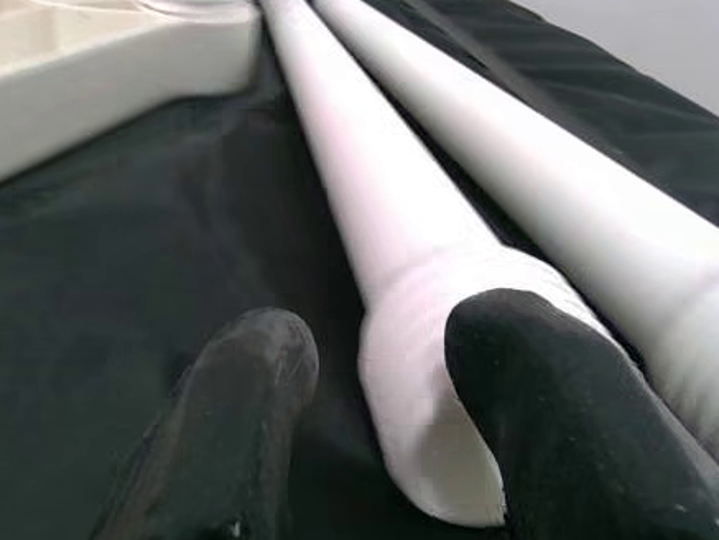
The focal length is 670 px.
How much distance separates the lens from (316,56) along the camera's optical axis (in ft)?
0.89

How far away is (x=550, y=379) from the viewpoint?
0.07m

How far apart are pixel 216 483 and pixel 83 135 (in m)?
0.20

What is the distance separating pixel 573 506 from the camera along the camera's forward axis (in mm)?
65

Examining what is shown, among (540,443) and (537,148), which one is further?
(537,148)

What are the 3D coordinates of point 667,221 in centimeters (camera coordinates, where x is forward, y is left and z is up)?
(13.8, -6.2, 1.0)

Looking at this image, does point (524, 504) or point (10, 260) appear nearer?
point (524, 504)

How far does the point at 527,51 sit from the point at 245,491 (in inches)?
17.08

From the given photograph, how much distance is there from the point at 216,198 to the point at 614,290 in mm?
127

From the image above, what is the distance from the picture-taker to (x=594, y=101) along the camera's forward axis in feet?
1.22

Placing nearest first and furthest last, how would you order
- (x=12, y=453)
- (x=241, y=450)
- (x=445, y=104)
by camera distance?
1. (x=241, y=450)
2. (x=12, y=453)
3. (x=445, y=104)

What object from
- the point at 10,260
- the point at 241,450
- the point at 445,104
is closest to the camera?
the point at 241,450

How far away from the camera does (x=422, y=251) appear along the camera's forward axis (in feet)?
0.45

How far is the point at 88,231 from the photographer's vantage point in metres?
0.19

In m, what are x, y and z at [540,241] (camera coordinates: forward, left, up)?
(0.170, -0.045, 0.007)

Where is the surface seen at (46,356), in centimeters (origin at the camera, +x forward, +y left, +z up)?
(14.6, 7.0, -1.9)

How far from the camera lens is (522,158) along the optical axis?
18.6cm

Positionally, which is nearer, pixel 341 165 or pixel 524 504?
pixel 524 504

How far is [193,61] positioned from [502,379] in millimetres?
221

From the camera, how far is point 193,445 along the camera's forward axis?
64mm

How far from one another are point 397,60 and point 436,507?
0.23m

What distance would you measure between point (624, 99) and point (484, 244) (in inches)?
11.15

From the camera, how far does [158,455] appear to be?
0.06m
